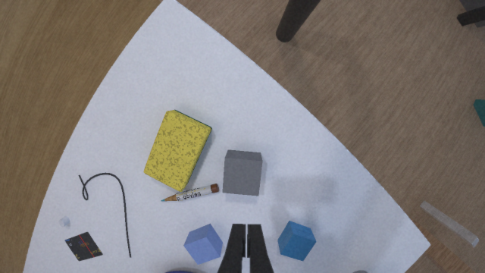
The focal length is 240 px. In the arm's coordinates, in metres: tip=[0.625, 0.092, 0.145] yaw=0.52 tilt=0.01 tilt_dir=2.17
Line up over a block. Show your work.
Block: at (242, 172)
Going straight down, the gripper lands at: (247, 164)
Gap right in the image ≈ -0.007 m
Gap up in the image ≈ -0.010 m
Image right, in the arm's axes = (cos(yaw), sin(yaw)) = (cos(0.52), sin(0.52)) = (0.868, 0.497)
Image up, in the arm's axes = (-sin(yaw), cos(yaw)) = (-0.497, 0.868)
Move = gap right · image right + gap up · image up = -0.007 · (0.868, 0.497) + (-0.010) · (-0.497, 0.868) = (-0.001, -0.012) m
Target = tip + move = (0.625, 0.092) + (-0.001, -0.012) = (0.624, 0.080) m
Length of the move = √((-0.001)² + (-0.012)²) = 0.012 m
Already lined up (within 0.02 m)? 0.012 < 0.02, so yes
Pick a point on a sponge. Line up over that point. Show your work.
Sponge: at (176, 149)
Going straight down, the gripper lands at: (247, 164)
Gap right in the image ≈ -0.089 m
Gap up in the image ≈ 0.013 m
Image right, in the arm's axes = (cos(yaw), sin(yaw)) = (cos(0.52), sin(0.52)) = (0.868, 0.497)
Image up, in the arm's axes = (-sin(yaw), cos(yaw)) = (-0.497, 0.868)
Move = gap right · image right + gap up · image up = -0.089 · (0.868, 0.497) + 0.013 · (-0.497, 0.868) = (-0.084, -0.033) m
Target = tip + move = (0.625, 0.092) + (-0.084, -0.033) = (0.541, 0.059) m
Length of the move = √((-0.084)² + (-0.033)²) = 0.090 m
Already lined up (within 0.02 m)? 0.090 ≥ 0.02, so no
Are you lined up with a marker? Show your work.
Marker: at (193, 192)
Going straight down, the gripper lands at: (247, 164)
Gap right in the image ≈ -0.075 m
Gap up in the image ≈ -0.053 m
Image right, in the arm's axes = (cos(yaw), sin(yaw)) = (cos(0.52), sin(0.52)) = (0.868, 0.497)
Image up, in the arm's axes = (-sin(yaw), cos(yaw)) = (-0.497, 0.868)
Move = gap right · image right + gap up · image up = -0.075 · (0.868, 0.497) + (-0.053) · (-0.497, 0.868) = (-0.039, -0.083) m
Target = tip + move = (0.625, 0.092) + (-0.039, -0.083) = (0.586, 0.009) m
Length of the move = √((-0.039)² + (-0.083)²) = 0.092 m
Lined up (within 0.02 m)? 0.092 ≥ 0.02, so no
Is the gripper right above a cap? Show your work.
Cap: at (64, 221)
Going straight down, the gripper lands at: (247, 164)
Gap right in the image ≈ -0.337 m
Gap up in the image ≈ -0.136 m
Image right, in the arm's axes = (cos(yaw), sin(yaw)) = (cos(0.52), sin(0.52)) = (0.868, 0.497)
Image up, in the arm's axes = (-sin(yaw), cos(yaw)) = (-0.497, 0.868)
Move = gap right · image right + gap up · image up = -0.337 · (0.868, 0.497) + (-0.136) · (-0.497, 0.868) = (-0.225, -0.286) m
Target = tip + move = (0.625, 0.092) + (-0.225, -0.286) = (0.400, -0.194) m
Length of the move = √((-0.225)² + (-0.286)²) = 0.364 m
Lined up (within 0.02 m)? 0.364 ≥ 0.02, so no
